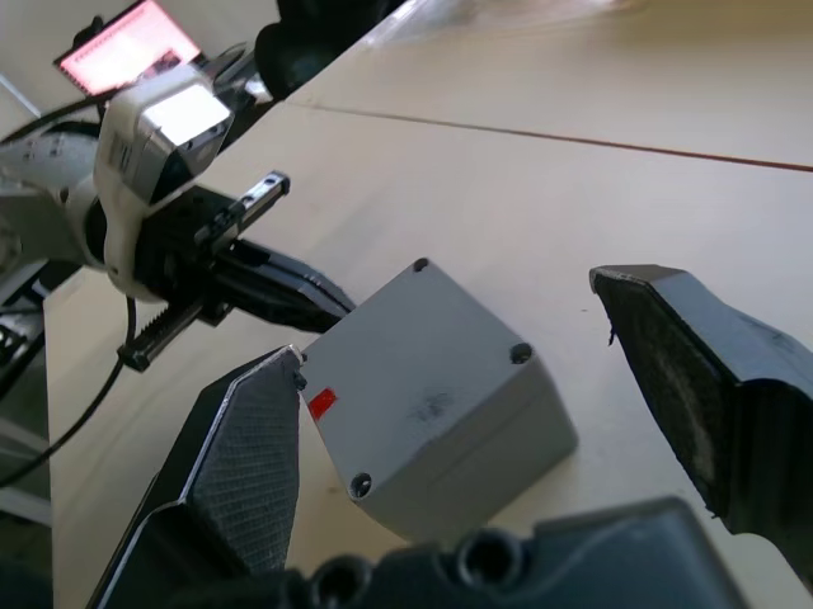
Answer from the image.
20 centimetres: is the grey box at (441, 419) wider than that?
nope
